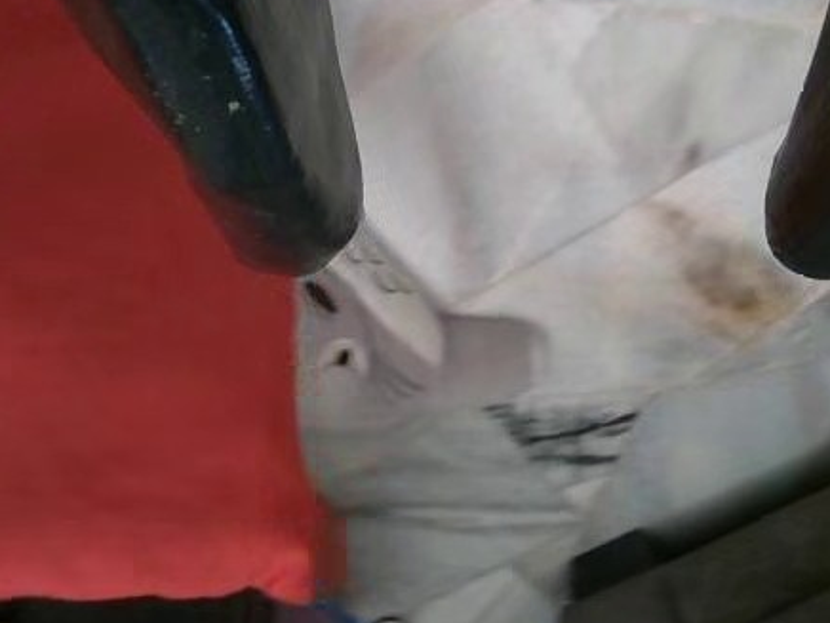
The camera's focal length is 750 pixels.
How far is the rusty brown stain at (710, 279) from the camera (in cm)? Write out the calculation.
True span ≈ 10.6 cm
Edge pixels: (693, 315), (731, 238)
Span in the image = sqrt((731 - 693)^2 + (315 - 238)^2) = 86 px
Distance from the camera = focal length * true span / span in the image = 750 * 10.6 / 86 = 92.4 cm
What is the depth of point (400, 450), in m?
0.979
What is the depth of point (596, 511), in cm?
107.8
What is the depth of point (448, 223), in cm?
82.5
